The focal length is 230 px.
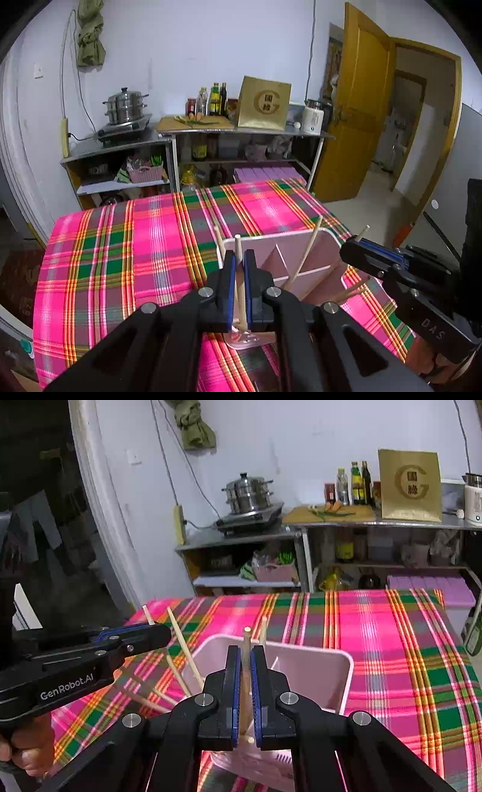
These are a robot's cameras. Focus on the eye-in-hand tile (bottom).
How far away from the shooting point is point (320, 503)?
1302 millimetres

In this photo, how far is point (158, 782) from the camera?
0.042 metres

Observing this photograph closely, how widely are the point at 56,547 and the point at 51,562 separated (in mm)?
389

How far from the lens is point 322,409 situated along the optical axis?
0.976 metres

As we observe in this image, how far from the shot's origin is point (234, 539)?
3.729ft

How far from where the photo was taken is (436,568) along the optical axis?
100.7 cm

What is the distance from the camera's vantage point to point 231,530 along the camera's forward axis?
1.182 meters

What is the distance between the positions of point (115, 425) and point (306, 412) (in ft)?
3.510

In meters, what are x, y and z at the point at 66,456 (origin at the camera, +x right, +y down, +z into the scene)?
(-2.034, -1.609, 1.775)

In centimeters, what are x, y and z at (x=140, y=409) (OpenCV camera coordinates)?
(-57.4, -106.0, 91.7)

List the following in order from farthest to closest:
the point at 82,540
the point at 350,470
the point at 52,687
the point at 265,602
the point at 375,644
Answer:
1. the point at 82,540
2. the point at 350,470
3. the point at 265,602
4. the point at 375,644
5. the point at 52,687

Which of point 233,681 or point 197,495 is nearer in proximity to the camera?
point 233,681

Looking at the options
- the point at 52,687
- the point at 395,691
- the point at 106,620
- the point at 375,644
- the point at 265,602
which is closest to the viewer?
the point at 52,687

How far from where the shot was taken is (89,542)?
8.328ft

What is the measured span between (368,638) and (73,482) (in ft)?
10.436

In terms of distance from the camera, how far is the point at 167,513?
122.5 centimetres

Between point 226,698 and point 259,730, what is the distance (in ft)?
0.057

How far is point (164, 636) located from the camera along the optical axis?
0.170m

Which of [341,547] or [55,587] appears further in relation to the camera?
[55,587]

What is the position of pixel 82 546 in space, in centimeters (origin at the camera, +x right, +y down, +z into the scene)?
(-207.5, -63.8, 248.7)

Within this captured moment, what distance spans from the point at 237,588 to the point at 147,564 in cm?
60.7

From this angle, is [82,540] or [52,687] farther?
[82,540]

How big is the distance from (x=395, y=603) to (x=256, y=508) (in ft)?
3.120
